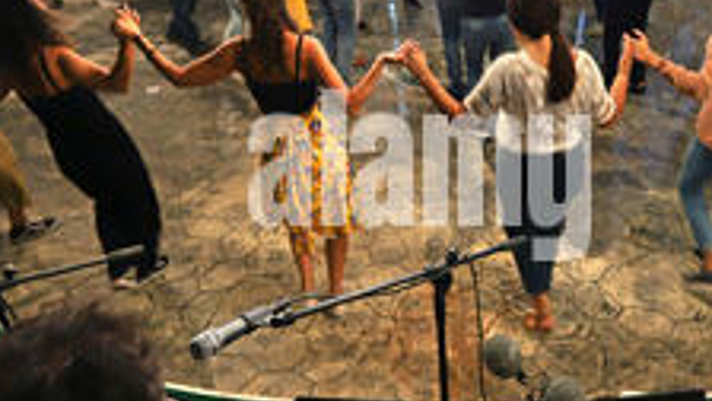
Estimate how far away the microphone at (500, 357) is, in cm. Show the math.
Edges: (502, 333), (502, 379)
Real size parallel to the image plane ≈ 16.3 cm
Apparent size = 379 - 333 = 46 px
Focal length ≈ 650 px
Depth = focal length * real size / apparent size = 650 * 16.3 / 46 = 230.3 cm
